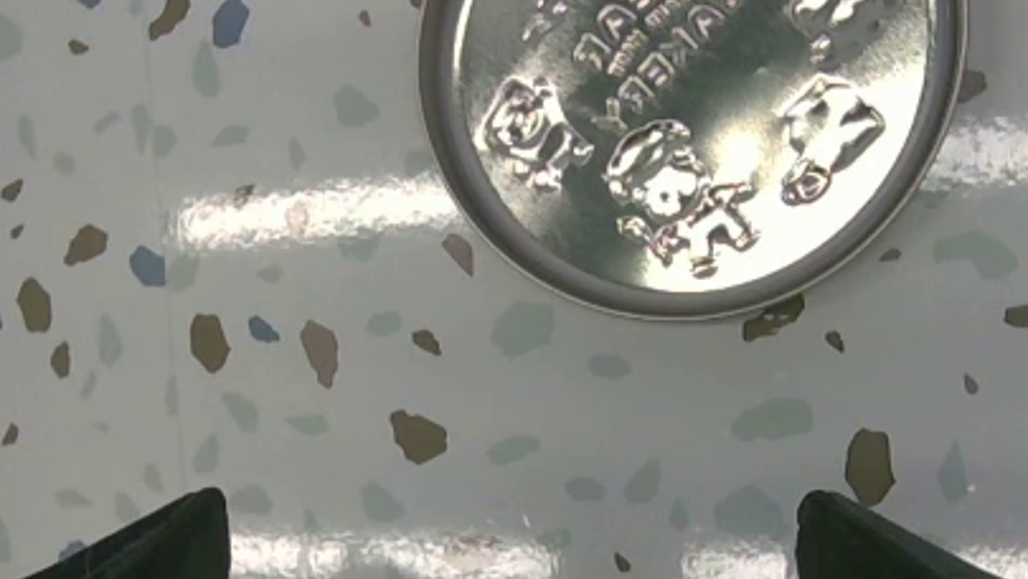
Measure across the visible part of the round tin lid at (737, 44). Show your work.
True span ≈ 13.9 cm
Edge pixels: (422, 44), (963, 44)
Apparent span = 963 − 422 = 541 px
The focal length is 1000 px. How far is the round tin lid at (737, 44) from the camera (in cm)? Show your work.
Distance = focal length × true span ÷ apparent span = 1000 × 13.9 ÷ 541 = 25.7 cm
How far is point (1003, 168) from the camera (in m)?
0.242
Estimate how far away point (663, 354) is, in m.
0.273
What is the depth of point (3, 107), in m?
0.334
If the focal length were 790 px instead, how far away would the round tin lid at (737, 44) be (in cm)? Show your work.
Distance = focal length × true span ÷ apparent span = 790 × 13.9 ÷ 541 = 20.3 cm
